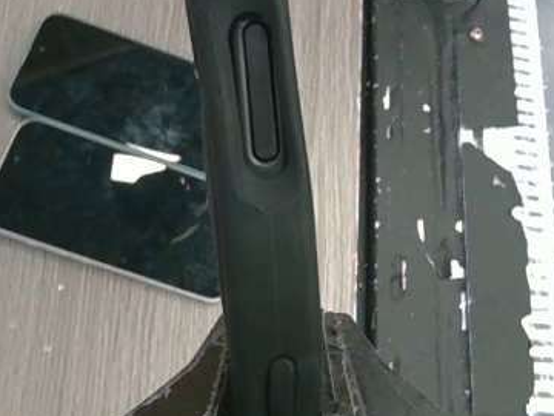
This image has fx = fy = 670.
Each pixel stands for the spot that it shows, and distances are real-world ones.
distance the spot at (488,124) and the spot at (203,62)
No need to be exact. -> ~41 centimeters.
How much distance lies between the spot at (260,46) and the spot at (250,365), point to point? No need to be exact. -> ~4 centimeters.
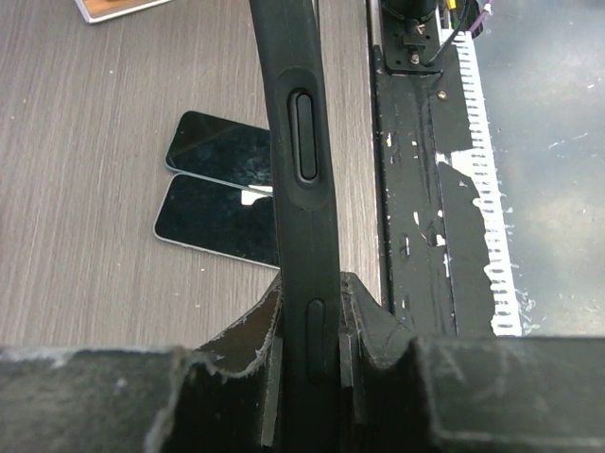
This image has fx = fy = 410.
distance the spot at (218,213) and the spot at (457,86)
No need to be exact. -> ~32 centimeters.
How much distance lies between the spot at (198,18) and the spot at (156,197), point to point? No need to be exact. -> ~23 centimeters.
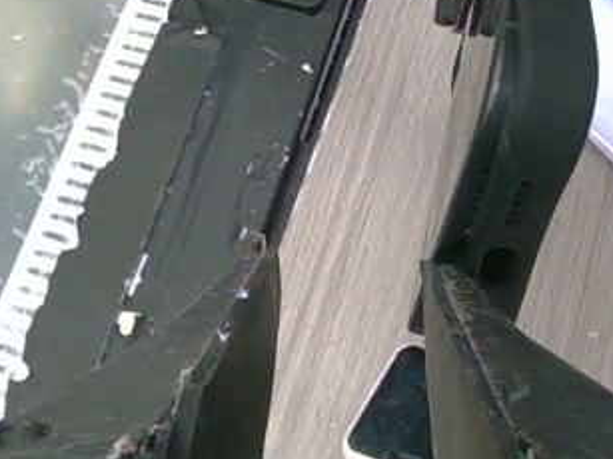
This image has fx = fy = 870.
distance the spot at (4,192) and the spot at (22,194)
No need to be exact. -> ~1 centimeter.
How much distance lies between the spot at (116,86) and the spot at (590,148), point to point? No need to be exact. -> ~28 centimeters.
